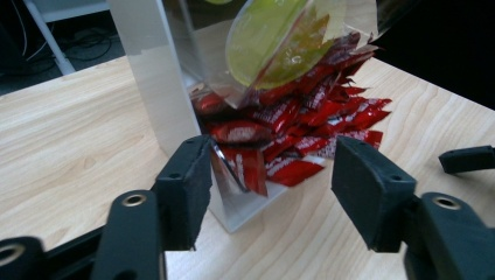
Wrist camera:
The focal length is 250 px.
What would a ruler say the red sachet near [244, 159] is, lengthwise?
Roughly 3.0 centimetres at its longest.
